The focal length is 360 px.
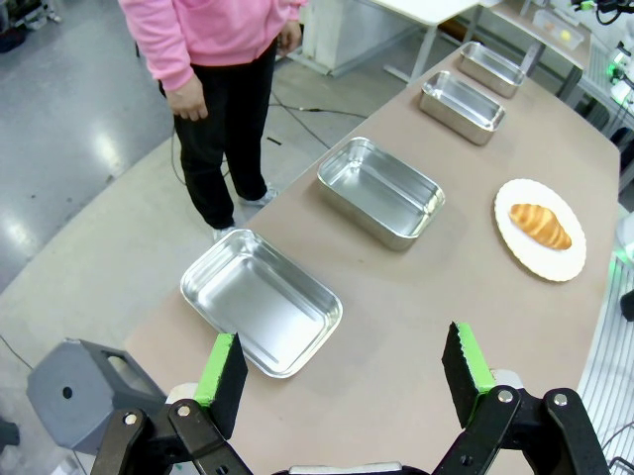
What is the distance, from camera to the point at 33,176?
1.592m

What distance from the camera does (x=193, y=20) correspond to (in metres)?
0.635

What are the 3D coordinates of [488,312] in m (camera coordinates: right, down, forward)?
(0.266, 0.108, 0.507)

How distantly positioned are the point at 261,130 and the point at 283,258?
2.927 ft

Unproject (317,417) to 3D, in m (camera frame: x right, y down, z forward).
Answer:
(0.001, 0.218, 0.413)

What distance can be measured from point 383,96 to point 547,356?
199.3cm

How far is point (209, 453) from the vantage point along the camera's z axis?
0.075 m

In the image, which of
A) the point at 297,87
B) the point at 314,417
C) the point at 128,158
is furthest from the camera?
the point at 297,87

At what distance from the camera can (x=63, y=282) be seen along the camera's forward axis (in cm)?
135.1

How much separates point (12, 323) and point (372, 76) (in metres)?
2.556

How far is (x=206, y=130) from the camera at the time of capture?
97.1 centimetres

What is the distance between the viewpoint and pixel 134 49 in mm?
2232

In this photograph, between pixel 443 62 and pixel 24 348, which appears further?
pixel 24 348

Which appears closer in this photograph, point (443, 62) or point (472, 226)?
point (472, 226)

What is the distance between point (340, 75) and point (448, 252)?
1994 mm

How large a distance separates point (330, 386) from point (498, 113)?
0.671m

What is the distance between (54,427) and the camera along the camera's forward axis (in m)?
0.673

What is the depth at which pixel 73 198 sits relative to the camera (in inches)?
61.32

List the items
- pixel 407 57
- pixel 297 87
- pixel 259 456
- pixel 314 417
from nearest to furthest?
pixel 259 456
pixel 314 417
pixel 297 87
pixel 407 57

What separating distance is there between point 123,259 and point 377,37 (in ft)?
7.123

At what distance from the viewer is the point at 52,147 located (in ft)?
5.601

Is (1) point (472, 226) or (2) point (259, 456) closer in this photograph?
(2) point (259, 456)

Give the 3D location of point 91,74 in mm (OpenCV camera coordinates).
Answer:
(-1655, -1235, 2066)
